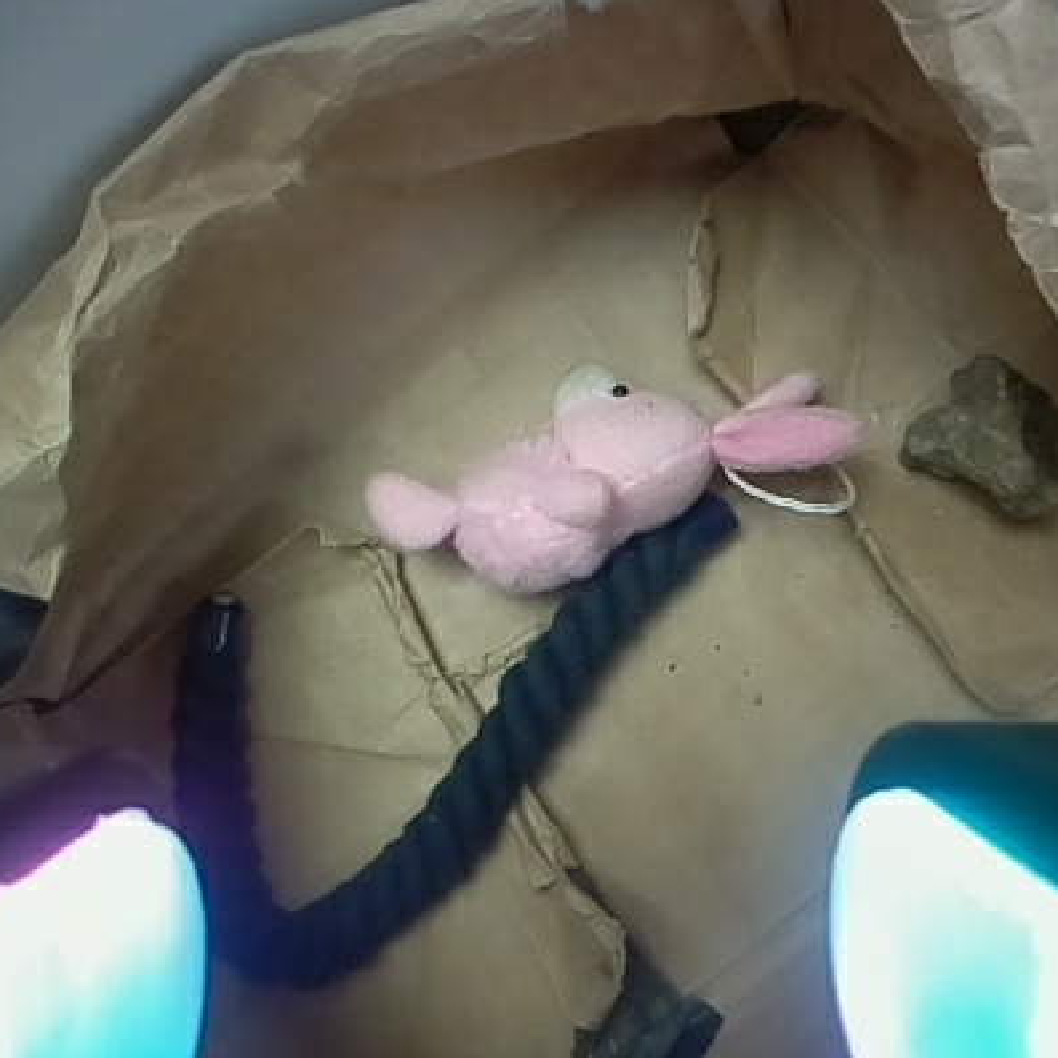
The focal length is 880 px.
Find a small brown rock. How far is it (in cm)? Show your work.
Location: (1000, 433)
Edges: (969, 488), (1046, 395)
Apparent size = √((1046 − 969)² + (488 − 395)²) = 121 px
Actual size ≈ 2.6 cm
Depth = focal length × actual size ÷ apparent size = 880 × 2.6 ÷ 121 = 18.9 cm
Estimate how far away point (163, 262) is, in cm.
14.7
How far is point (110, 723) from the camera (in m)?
0.230
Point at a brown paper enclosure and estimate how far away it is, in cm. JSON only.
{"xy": [345, 193], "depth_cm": 19.7}
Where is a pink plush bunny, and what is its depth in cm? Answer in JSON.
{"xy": [571, 489], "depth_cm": 18.7}
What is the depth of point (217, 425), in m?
0.220
